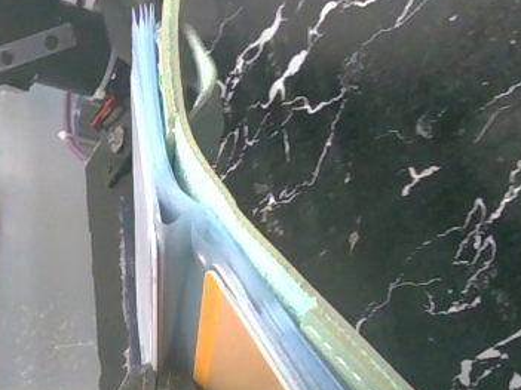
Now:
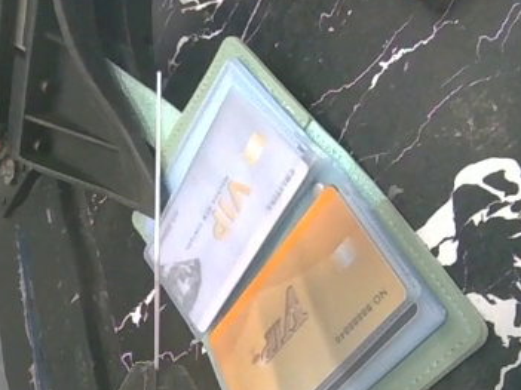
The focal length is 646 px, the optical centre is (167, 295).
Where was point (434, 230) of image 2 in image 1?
out of view
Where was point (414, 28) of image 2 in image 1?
out of view
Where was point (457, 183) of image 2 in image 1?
out of view
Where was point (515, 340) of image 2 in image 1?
out of view
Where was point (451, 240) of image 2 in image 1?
out of view
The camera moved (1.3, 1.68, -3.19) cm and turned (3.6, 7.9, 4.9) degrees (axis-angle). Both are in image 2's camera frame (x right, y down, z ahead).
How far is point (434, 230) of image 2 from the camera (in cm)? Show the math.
In image 1: out of view, so can't triangulate
Depth by eye ~ 19.8 cm
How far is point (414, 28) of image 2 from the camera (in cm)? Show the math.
In image 1: out of view, so can't triangulate
Depth by eye ~ 20.9 cm
